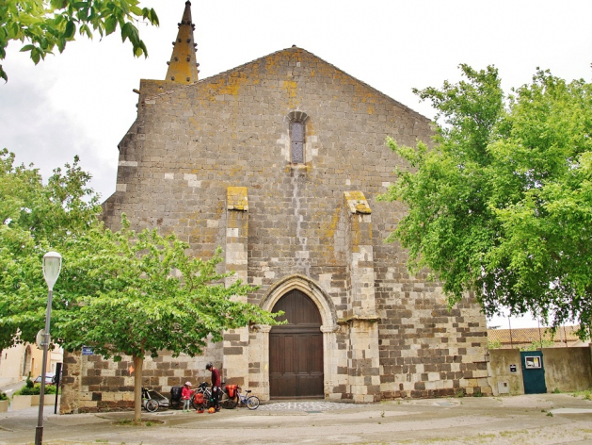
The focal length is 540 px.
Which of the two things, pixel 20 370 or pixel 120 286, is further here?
pixel 20 370

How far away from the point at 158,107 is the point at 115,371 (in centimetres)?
858

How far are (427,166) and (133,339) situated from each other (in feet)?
26.8

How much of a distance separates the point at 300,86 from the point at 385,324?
8794mm

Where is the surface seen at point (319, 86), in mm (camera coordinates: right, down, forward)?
(848, -4898, 19464)

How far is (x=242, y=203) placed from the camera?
17.0 meters

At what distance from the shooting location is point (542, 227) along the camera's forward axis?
11.1 m

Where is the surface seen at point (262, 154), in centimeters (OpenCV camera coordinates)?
(-115, -232, 1841)

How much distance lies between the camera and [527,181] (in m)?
12.9

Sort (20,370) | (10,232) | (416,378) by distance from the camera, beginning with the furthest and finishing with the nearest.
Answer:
(20,370) → (416,378) → (10,232)

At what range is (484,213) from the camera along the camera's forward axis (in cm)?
1374

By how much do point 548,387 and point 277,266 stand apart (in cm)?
1059

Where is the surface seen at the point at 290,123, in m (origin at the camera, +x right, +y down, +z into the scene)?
(-0.20, -3.50, 19.08)

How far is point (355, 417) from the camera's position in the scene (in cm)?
1318

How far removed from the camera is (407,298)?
59.0 feet

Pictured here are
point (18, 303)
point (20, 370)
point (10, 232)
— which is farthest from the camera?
point (20, 370)

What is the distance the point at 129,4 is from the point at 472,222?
35.6ft

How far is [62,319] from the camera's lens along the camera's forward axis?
36.1 ft

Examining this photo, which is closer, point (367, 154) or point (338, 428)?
point (338, 428)

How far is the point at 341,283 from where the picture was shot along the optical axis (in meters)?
17.6

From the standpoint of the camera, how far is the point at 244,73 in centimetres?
1903

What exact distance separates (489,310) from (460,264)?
92.0 inches

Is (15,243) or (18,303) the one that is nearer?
(18,303)
